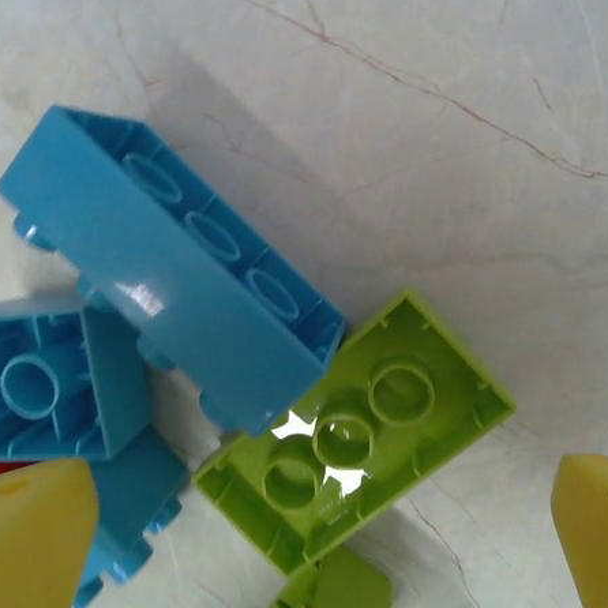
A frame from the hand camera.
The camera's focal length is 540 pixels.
Need to move the gripper toward the light blue brick at (171, 267) — which way sideways should it go? Answer: left
In this photo, which way must the upside-down lime brick at (355, 438) travel vertically to reach the light blue brick at (171, 267): up or down? Answer: up
Does the light blue brick at (171, 267) appear to the left or to the right of the upside-down lime brick at (355, 438) in the frame? Answer: left
